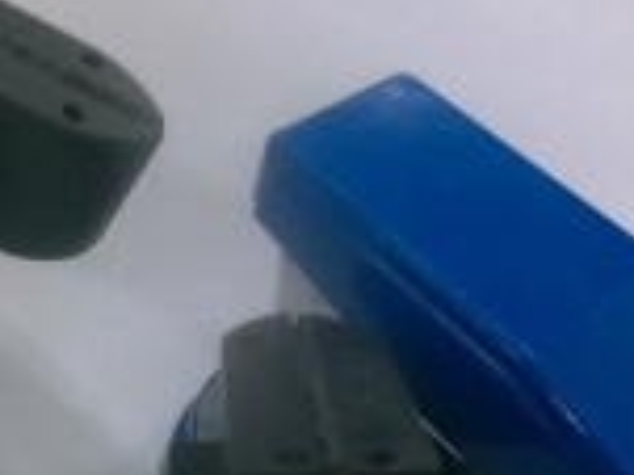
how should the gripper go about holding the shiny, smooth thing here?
close the fingers slowly and grip it firmly on its flat sides so it doesn't slip.
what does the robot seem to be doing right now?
it seems to be reaching in with its gripper open to handle a long blue object.
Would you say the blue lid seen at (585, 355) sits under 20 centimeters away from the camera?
yes
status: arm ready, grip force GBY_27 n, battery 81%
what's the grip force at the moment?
GBY_27 n
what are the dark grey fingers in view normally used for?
they're used for gripping and holding objects.
